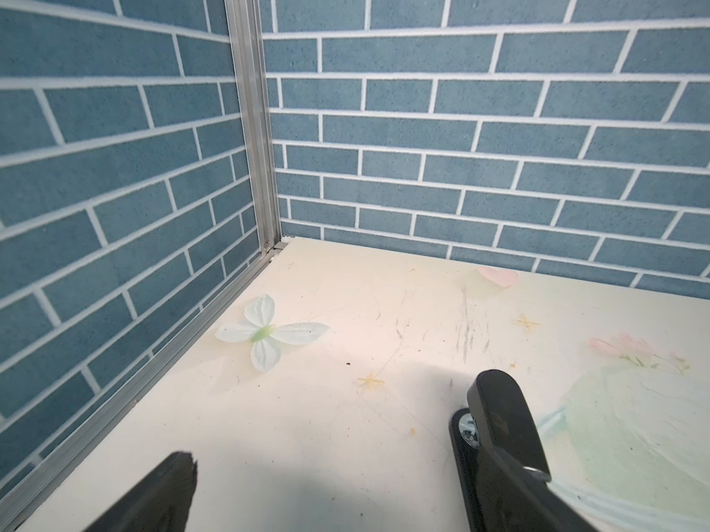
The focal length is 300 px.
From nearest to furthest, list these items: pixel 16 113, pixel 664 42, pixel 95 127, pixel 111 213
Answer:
pixel 16 113 < pixel 95 127 < pixel 111 213 < pixel 664 42

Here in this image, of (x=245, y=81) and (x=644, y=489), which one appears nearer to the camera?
(x=644, y=489)

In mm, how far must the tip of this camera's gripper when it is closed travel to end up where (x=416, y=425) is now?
157

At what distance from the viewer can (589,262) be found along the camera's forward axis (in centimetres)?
42.9

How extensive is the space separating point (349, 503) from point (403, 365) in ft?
0.387

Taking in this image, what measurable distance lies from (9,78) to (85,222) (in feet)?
0.334

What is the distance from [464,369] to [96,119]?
38.7 cm

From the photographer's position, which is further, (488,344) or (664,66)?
(664,66)

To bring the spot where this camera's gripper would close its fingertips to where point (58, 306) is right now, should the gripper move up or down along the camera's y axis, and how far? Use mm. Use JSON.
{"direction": "up", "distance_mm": 22}

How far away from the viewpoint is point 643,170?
376 mm

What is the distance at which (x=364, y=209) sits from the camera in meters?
0.467

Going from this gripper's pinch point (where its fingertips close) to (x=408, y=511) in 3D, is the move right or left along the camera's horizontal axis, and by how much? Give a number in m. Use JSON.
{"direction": "right", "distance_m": 0.038}

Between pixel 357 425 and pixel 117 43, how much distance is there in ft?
1.219

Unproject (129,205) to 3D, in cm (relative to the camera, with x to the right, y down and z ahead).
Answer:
(-22.8, -5.7, 29.0)

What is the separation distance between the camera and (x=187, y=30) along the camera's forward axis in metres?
0.332

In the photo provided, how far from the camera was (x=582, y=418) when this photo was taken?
9.55 inches

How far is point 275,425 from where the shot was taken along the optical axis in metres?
0.223

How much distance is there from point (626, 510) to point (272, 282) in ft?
1.186

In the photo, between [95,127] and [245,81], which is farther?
[245,81]

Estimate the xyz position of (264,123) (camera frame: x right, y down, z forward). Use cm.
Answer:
(-13.5, -19.4, 43.8)

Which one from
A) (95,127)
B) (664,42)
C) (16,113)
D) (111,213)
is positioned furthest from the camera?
(664,42)

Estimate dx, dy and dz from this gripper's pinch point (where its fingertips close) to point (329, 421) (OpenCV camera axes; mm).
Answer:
(-14, 60, 135)

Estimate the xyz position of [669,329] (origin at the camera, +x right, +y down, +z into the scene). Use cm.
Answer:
(33.6, 6.4, 33.9)

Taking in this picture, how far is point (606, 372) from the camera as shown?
0.283 metres

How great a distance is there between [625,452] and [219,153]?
501 mm

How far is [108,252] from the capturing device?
0.898 feet

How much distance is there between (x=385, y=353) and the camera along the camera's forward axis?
288mm
